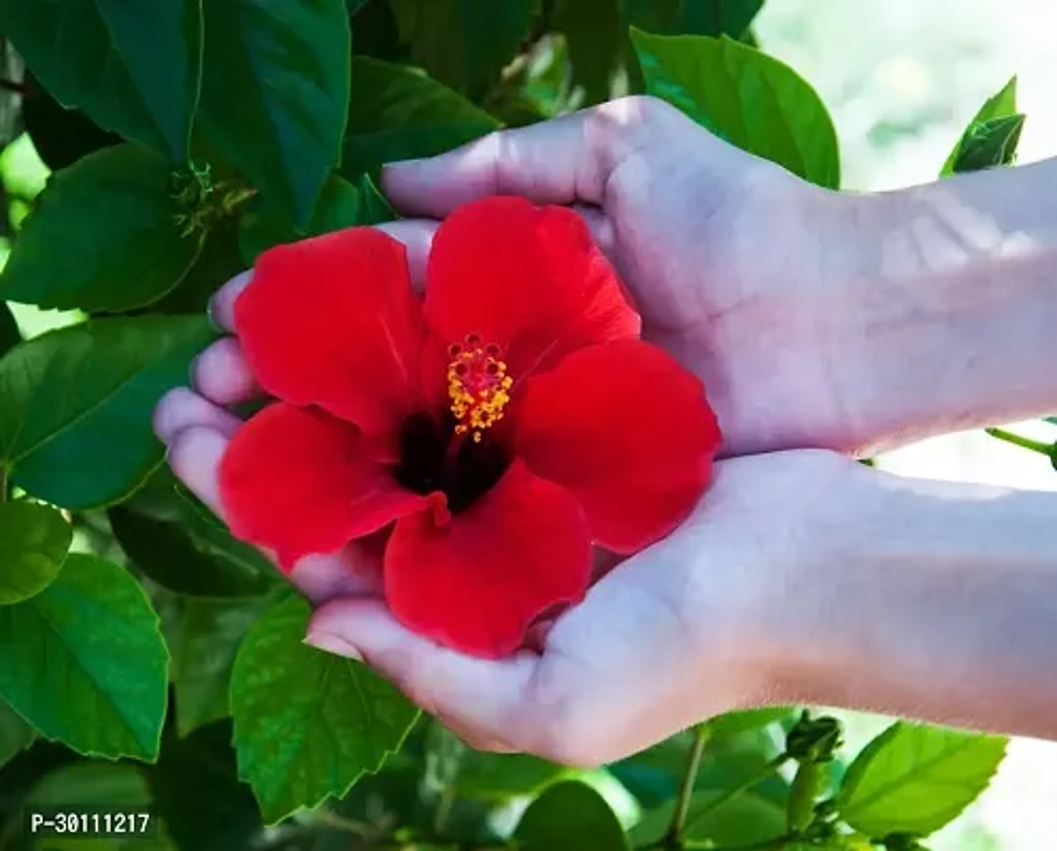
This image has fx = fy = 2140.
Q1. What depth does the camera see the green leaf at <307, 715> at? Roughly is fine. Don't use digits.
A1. Five hundred twenty-six millimetres

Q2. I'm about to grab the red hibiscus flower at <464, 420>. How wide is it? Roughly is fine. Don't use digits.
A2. One hundred nineteen millimetres

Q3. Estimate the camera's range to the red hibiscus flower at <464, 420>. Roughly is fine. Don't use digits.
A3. Five hundred fifty-five millimetres

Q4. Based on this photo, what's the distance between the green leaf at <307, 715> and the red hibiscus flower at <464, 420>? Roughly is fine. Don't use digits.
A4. Eighty-seven millimetres

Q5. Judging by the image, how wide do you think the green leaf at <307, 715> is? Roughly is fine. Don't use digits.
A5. Forty-eight millimetres

